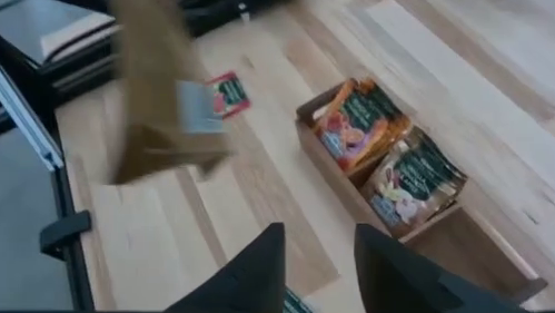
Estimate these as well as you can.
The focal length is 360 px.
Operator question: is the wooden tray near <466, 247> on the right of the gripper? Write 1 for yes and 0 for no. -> 1
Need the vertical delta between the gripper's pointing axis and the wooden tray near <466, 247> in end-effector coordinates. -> I'd say 0.120 metres down.
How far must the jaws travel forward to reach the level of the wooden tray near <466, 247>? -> Looks like 0.183 metres.
